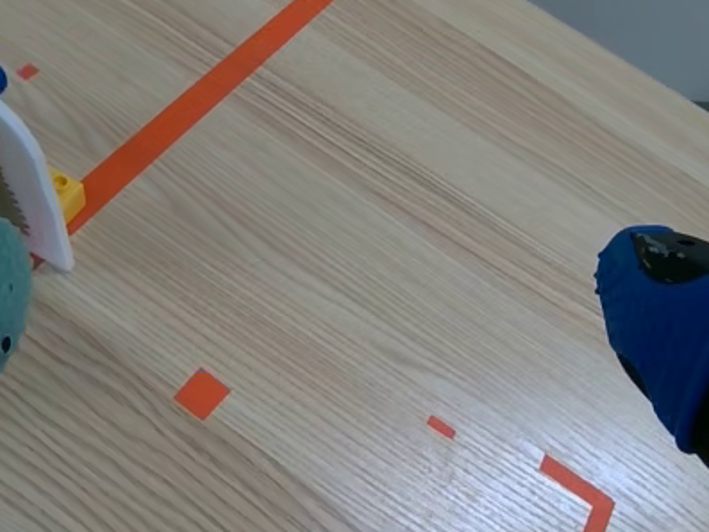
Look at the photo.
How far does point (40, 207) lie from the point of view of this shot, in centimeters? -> 30.8
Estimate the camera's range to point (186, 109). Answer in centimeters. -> 41.3
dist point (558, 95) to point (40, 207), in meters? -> 0.350
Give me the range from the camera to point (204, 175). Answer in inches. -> 15.6
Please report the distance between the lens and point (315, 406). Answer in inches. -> 13.8
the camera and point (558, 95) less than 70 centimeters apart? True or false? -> true
